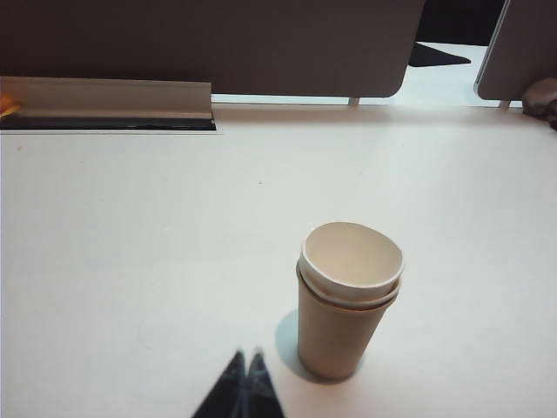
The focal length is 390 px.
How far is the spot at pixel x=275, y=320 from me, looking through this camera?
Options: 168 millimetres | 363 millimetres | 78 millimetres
363 millimetres
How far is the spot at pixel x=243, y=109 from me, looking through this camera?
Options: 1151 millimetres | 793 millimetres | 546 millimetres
793 millimetres
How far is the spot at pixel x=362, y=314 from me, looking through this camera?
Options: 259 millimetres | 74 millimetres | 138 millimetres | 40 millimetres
259 millimetres
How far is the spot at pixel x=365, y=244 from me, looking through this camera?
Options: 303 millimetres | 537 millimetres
303 millimetres
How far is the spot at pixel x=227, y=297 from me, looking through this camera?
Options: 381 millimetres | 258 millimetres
381 millimetres
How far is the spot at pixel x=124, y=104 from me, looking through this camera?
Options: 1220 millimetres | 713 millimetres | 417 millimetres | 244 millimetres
713 millimetres
